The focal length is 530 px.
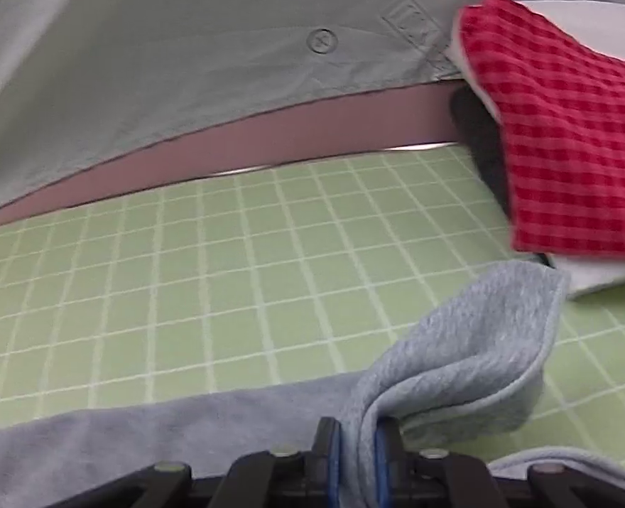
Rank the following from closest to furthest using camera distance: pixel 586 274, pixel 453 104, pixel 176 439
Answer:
pixel 176 439
pixel 586 274
pixel 453 104

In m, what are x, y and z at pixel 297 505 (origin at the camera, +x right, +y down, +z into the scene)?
(-0.003, 0.044, 0.086)

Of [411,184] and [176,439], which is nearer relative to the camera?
[176,439]

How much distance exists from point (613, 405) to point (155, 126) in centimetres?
47.2

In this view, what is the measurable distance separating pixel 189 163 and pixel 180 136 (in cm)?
3.0

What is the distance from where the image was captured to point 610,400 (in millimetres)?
261

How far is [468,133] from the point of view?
1.701ft

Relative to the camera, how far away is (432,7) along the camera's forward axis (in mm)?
509

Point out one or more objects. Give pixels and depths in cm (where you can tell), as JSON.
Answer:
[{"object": "grey garment", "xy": [465, 361]}, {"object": "green grid mat", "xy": [138, 290], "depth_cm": 38.3}]

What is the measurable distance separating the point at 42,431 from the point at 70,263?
0.656 feet

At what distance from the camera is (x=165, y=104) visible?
20.06 inches

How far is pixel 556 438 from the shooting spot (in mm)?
246

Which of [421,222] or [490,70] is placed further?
[421,222]

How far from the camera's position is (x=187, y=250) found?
0.42 metres

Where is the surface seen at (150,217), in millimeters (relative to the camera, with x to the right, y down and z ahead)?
(-149, -35, 473)

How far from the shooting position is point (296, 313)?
1.144 ft

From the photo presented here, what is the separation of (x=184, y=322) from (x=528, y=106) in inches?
10.46

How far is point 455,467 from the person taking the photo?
0.279 ft
